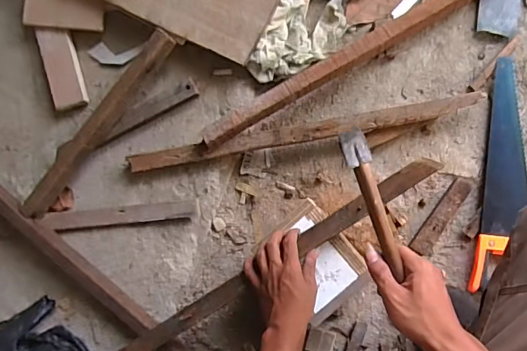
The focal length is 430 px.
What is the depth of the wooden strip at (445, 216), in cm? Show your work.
Opposite edges: (465, 178), (417, 253)
True span ≈ 15.4 cm
Apparent span = sqrt((465 - 417)^2 + (253 - 178)^2) = 89 px
Depth = focal length * true span / apparent span = 430 * 15.4 / 89 = 74.4 cm
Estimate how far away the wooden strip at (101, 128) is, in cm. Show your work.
Opposite edges: (168, 33), (26, 216)
True span ≈ 36.6 cm
Apparent span = sqrt((168 - 26)^2 + (216 - 33)^2) = 232 px
Depth = focal length * true span / apparent span = 430 * 36.6 / 232 = 67.8 cm
